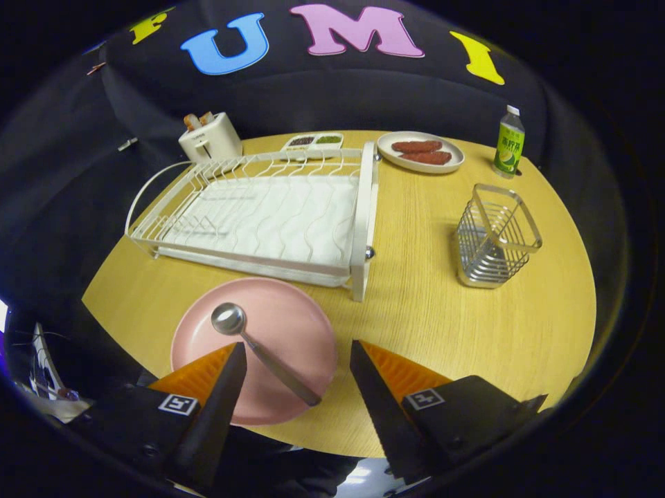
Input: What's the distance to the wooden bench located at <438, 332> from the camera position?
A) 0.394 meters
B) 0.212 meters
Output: B
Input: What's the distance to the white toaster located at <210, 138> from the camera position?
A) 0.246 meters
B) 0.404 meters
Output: B
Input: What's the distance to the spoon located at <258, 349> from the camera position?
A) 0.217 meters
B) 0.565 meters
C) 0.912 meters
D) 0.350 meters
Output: A
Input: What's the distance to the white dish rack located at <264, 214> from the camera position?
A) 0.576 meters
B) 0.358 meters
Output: B
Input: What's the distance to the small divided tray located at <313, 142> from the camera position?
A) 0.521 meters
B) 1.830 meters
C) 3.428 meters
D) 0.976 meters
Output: A
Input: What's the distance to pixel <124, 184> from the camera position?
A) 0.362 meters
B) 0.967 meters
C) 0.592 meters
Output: C
